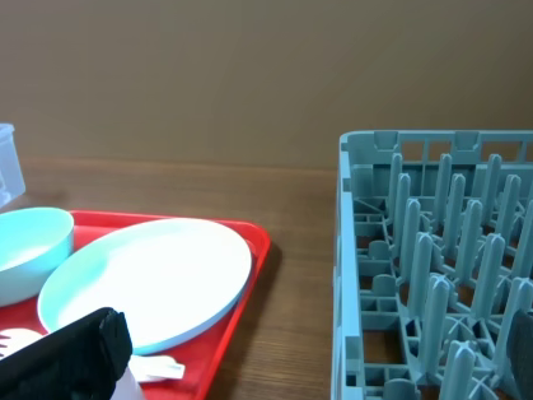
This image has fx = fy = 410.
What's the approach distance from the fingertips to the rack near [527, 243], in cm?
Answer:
Around 23.4 centimeters to go.
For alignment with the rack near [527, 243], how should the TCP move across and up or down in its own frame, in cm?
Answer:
Move the gripper 18.1 centimeters to the right and 13.1 centimeters down.
